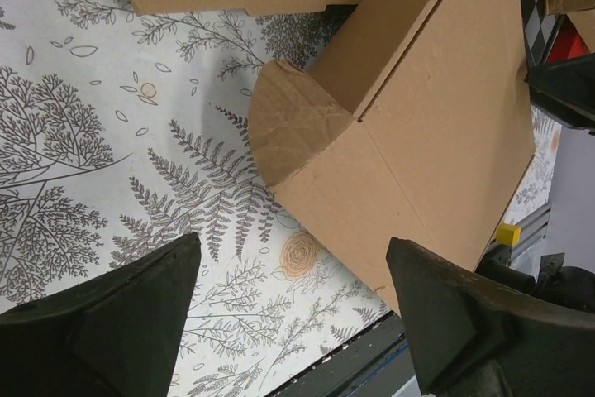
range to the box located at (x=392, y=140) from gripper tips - 0.095 meters
